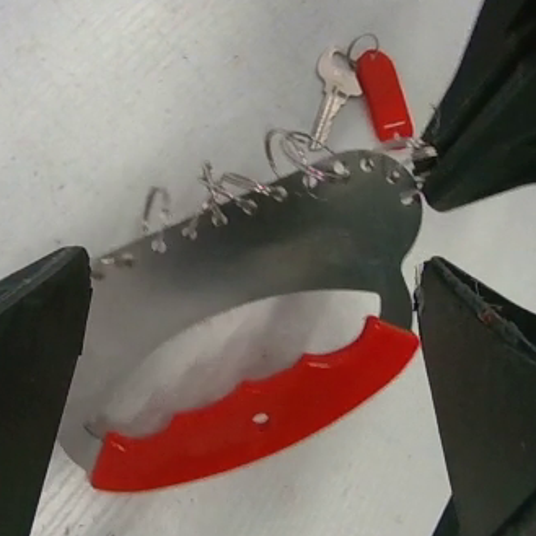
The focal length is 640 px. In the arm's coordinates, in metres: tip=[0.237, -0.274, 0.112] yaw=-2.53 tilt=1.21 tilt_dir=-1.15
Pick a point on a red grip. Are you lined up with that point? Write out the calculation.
Red grip: pixel (269, 414)
Going straight down, the gripper lands at: (175, 293)
Offset right in the image ≈ 0.039 m
Offset up in the image ≈ -0.037 m
Image right, in the arm's axes = (cos(yaw), sin(yaw)) = (cos(-2.53), sin(-2.53)) = (-0.819, -0.574)
Image up, in the arm's axes = (-sin(yaw), cos(yaw)) = (0.574, -0.819)
Move = offset right × image right + offset up × image up = 0.039 × (-0.819, -0.574) + (-0.037) × (0.574, -0.819) = (-0.053, 0.008) m
New position = tip + move = (0.237, -0.274) + (-0.053, 0.008) = (0.184, -0.266) m
Distance to move = √((-0.053)² + 0.008²) = 0.054 m
Lined up (within 0.02 m)? 0.054 ≥ 0.02, so no
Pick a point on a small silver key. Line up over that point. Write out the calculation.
Small silver key: pixel (342, 87)
Going straight down, the gripper lands at: (175, 293)
Offset right in the image ≈ 0.084 m
Offset up in the image ≈ 0.102 m
Image right, in the arm's axes = (cos(yaw), sin(yaw)) = (cos(-2.53), sin(-2.53)) = (-0.819, -0.574)
Image up, in the arm's axes = (-sin(yaw), cos(yaw)) = (0.574, -0.819)
Move = offset right × image right + offset up × image up = 0.084 × (-0.819, -0.574) + 0.102 × (0.574, -0.819) = (-0.010, -0.132) m
New position = tip + move = (0.237, -0.274) + (-0.010, -0.132) = (0.227, -0.406) m
Distance to move = √((-0.010)² + (-0.132)²) = 0.132 m
Lined up before the move (within 0.02 m)? 0.132 ≥ 0.02, so no
